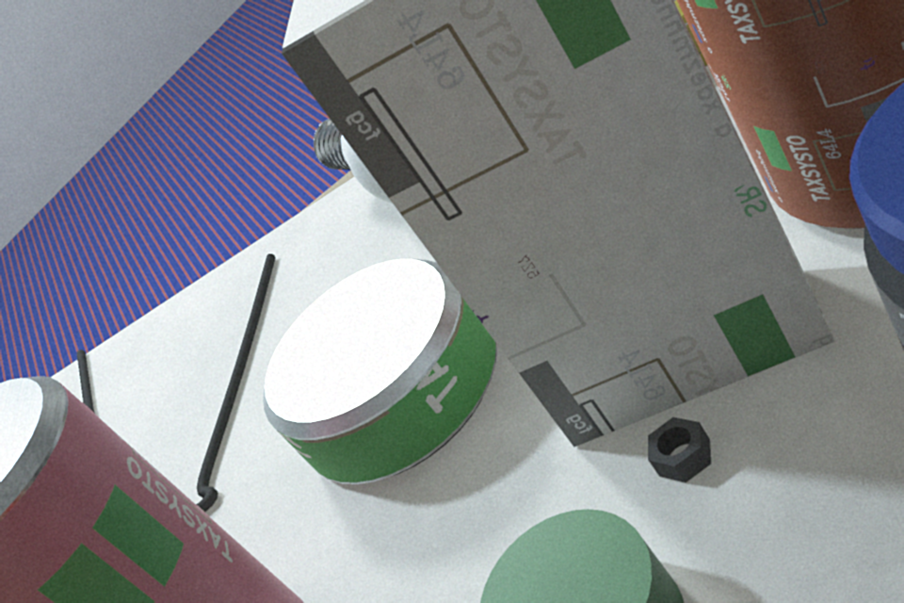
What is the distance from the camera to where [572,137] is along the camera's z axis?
0.897ft

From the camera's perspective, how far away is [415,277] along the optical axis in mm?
396

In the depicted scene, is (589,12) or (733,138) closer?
(589,12)

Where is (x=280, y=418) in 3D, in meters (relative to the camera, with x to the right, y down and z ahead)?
(-0.060, 0.041, 0.380)

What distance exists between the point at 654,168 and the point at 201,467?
0.245 metres

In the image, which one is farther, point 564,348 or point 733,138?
point 564,348

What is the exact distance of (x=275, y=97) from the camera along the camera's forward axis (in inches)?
113.57

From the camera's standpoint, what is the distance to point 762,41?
30.1 centimetres

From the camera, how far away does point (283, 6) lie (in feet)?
11.227

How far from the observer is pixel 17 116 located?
3208 millimetres

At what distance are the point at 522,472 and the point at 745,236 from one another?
10.8cm

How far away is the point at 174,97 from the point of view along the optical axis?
335.6cm

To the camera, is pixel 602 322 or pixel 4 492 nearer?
pixel 4 492

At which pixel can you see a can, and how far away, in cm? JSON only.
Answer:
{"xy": [379, 372], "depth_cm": 36.6}

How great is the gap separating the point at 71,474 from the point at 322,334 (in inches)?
5.65

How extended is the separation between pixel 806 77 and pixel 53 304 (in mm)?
2622

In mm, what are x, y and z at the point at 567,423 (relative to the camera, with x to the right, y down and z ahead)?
(36, 38, 337)

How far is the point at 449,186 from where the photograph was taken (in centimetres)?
28.2
